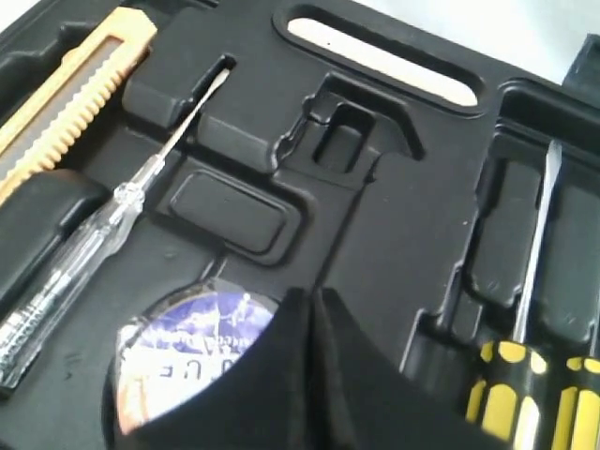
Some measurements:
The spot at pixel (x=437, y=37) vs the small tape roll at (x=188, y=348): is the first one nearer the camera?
no
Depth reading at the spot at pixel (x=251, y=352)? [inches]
about 3.3 inches
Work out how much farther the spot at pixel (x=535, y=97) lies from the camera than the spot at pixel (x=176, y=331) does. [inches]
about 2.9 inches
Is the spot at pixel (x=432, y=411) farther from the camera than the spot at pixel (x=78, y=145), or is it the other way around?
the spot at pixel (x=78, y=145)
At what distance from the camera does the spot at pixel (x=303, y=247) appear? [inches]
about 6.5 inches
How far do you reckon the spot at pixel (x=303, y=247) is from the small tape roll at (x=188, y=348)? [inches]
about 2.1 inches
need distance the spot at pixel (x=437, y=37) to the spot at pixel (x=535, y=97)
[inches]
about 2.0 inches
